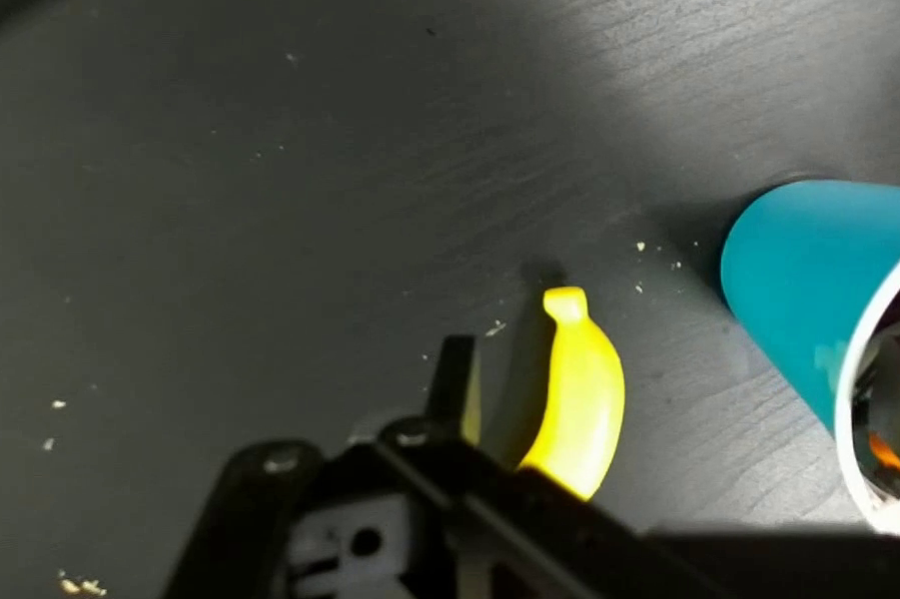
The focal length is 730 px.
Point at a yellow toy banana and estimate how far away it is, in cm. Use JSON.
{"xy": [575, 444], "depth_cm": 27.5}
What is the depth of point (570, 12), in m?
0.25
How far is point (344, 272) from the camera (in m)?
0.27
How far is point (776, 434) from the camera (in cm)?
30.7
